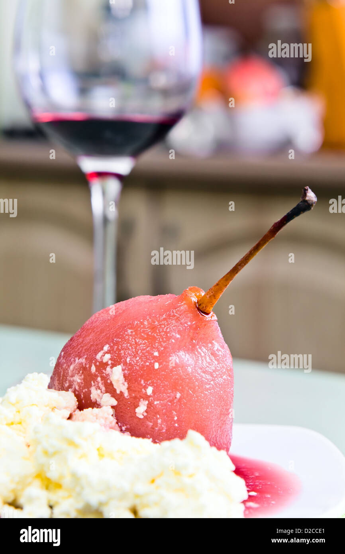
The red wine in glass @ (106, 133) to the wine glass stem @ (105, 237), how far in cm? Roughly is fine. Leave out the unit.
5
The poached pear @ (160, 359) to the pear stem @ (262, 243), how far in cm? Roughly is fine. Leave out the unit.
5
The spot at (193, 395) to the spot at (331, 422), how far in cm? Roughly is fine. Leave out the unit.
12
